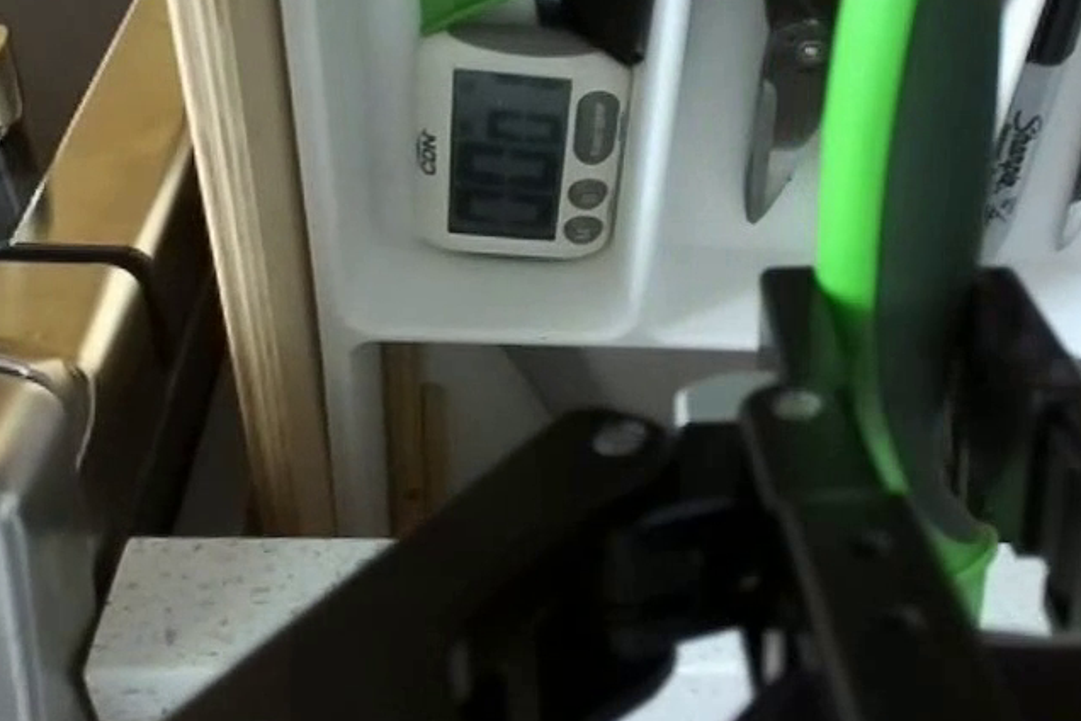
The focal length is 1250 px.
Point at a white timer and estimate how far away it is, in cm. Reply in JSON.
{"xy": [519, 87], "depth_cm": 35.3}
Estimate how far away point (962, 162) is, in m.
0.150
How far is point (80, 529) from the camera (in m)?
0.289
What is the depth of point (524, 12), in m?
0.345
